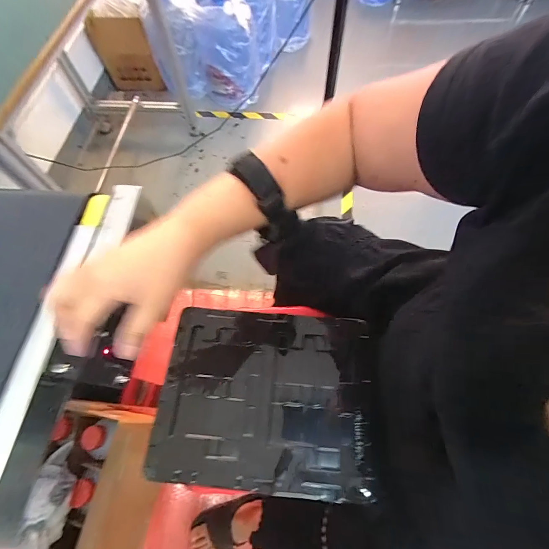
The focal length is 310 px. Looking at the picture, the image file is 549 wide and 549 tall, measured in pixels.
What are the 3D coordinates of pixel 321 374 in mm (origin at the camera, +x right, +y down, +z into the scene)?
(65, 138, 422)

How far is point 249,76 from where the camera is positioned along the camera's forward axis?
1.469 meters

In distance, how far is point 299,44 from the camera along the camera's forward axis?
176.7 cm

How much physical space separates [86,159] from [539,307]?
1.875 m

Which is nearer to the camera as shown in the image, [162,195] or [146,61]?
[162,195]

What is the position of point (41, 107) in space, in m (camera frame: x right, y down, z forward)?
(-1.015, -0.727, 1.329)

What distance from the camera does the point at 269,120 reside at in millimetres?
1580

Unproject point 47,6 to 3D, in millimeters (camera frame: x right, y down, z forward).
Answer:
(-794, -938, 1067)

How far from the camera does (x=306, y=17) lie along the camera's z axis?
1693 millimetres

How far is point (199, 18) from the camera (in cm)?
128.7

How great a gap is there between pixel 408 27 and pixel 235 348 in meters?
2.672

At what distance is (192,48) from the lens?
1.405 metres

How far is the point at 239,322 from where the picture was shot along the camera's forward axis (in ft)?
1.480

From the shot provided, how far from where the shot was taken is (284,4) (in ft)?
5.170

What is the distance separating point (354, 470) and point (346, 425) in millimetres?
48

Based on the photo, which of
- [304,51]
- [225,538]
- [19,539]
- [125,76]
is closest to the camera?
[19,539]

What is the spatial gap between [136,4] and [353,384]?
1.827 m

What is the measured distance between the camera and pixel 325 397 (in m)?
0.409

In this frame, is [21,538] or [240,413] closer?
[240,413]

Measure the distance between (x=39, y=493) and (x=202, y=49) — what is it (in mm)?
1663

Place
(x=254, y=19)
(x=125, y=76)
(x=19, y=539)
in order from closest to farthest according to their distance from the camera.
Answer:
(x=19, y=539) < (x=254, y=19) < (x=125, y=76)

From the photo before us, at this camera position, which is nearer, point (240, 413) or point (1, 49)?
point (240, 413)

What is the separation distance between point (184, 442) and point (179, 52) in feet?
5.412
